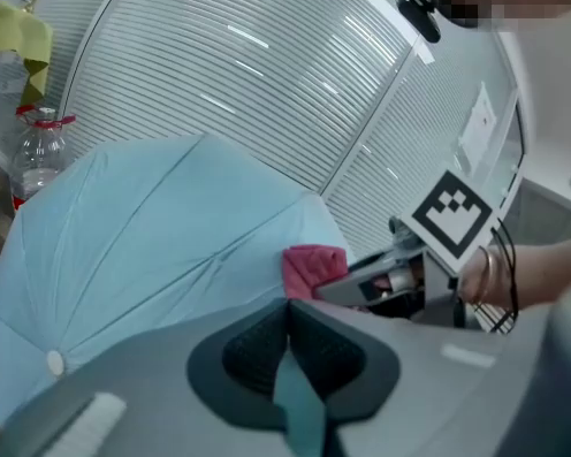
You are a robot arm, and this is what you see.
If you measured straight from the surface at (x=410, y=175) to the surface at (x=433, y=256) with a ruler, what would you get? Around 83.4 cm.
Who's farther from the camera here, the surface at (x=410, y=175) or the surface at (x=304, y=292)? The surface at (x=410, y=175).
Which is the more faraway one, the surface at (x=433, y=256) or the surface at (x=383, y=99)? The surface at (x=383, y=99).
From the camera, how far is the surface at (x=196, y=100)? Around 43.5 cm.
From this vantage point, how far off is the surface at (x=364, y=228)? Around 81.9 cm.
